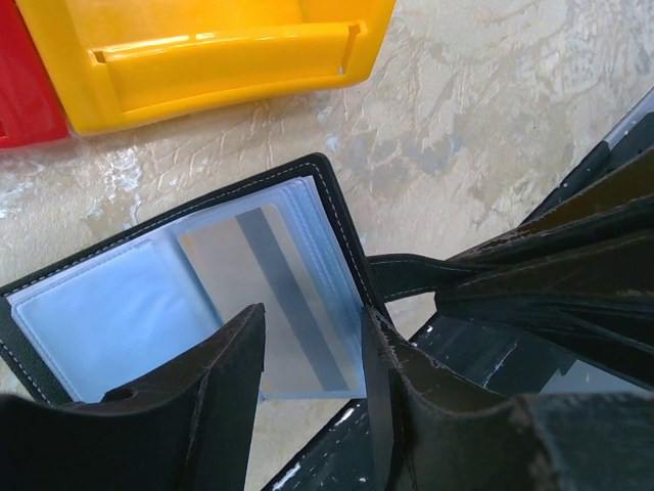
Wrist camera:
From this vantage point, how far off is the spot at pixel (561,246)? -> 101 millimeters or so.
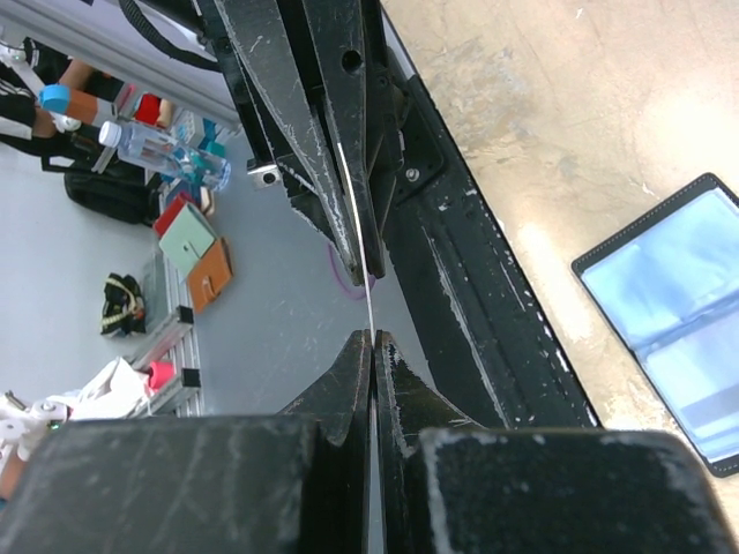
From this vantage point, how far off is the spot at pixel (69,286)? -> 2387 millimeters or so.
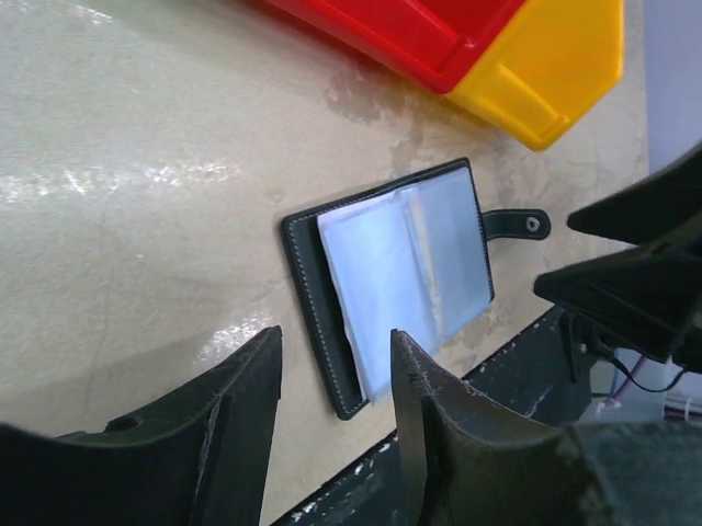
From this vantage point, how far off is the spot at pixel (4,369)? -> 125 millimeters or so.
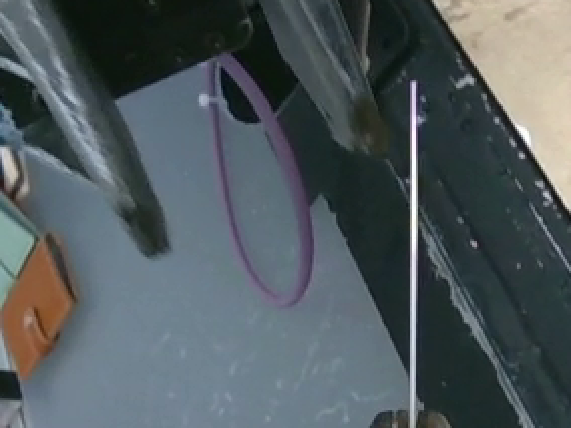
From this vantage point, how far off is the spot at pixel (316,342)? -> 437 millimeters or so.
